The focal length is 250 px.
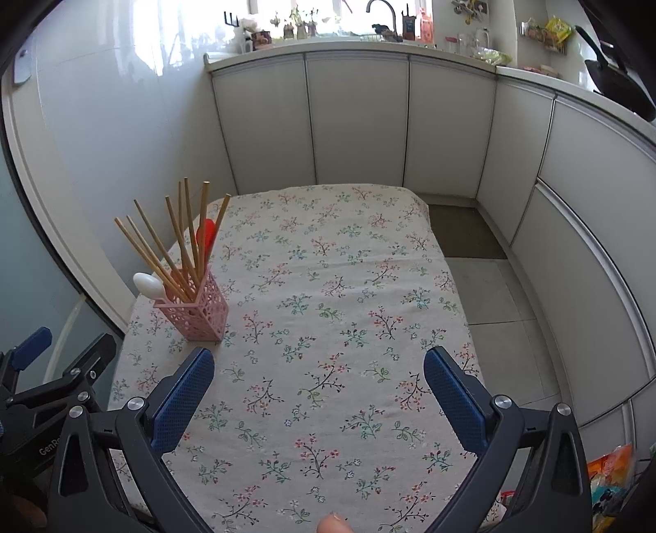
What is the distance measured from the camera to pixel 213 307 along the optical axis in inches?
13.94

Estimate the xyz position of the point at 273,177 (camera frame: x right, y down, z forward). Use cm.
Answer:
(-22.2, -47.2, 111.3)

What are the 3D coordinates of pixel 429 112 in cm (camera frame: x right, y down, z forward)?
(45.2, -68.1, 80.7)

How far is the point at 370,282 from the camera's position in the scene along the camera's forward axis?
43.7 cm

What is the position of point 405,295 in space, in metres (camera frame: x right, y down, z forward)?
(0.144, 0.031, 0.407)

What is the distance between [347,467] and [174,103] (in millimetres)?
1025

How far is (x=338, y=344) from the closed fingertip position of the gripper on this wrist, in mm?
240

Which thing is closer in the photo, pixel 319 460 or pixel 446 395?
pixel 446 395

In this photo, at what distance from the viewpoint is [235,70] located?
2.387 feet

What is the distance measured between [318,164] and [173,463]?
1135mm

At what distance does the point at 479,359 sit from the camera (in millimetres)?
618

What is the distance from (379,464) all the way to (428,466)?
2.55 inches

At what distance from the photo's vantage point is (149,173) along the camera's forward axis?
563 millimetres

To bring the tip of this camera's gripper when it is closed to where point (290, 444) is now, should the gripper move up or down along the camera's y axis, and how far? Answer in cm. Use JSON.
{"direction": "down", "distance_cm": 17.4}

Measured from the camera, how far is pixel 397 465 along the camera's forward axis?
23.4 centimetres

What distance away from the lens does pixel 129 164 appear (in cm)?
47.8

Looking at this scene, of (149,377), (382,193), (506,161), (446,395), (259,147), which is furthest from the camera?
(259,147)

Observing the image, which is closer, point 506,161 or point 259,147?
point 506,161

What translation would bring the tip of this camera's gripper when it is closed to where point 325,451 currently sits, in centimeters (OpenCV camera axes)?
(0.6, 17.7, 12.7)

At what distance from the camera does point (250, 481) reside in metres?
0.227

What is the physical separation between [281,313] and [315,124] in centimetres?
86.1

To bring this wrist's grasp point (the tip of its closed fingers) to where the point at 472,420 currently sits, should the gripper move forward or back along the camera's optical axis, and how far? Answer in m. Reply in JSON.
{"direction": "back", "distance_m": 0.067}

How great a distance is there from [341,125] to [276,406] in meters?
1.012

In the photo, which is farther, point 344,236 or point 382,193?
point 382,193

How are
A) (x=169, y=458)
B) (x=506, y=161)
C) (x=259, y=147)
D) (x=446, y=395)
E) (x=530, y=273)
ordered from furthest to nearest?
1. (x=259, y=147)
2. (x=506, y=161)
3. (x=530, y=273)
4. (x=169, y=458)
5. (x=446, y=395)

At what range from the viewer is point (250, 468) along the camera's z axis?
241 mm

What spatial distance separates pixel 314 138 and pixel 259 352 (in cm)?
92.8
